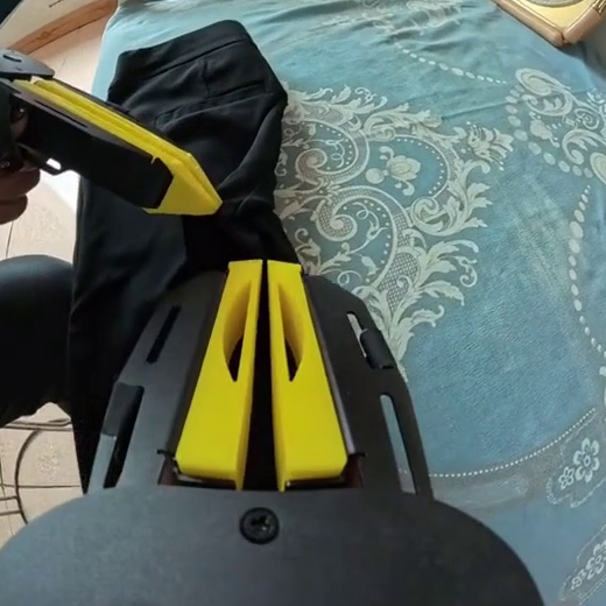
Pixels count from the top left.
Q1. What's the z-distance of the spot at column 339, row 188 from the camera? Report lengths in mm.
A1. Approximately 284 millimeters.

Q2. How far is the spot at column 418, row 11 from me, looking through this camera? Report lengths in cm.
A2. I'd say 40 centimeters.

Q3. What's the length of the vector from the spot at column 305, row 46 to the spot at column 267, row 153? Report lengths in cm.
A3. Close to 24 centimeters.

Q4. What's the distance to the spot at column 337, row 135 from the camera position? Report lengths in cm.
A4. Approximately 31 centimeters.

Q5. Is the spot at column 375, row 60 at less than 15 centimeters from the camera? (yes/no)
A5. No.

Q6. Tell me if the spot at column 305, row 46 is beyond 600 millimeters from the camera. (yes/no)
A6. No.

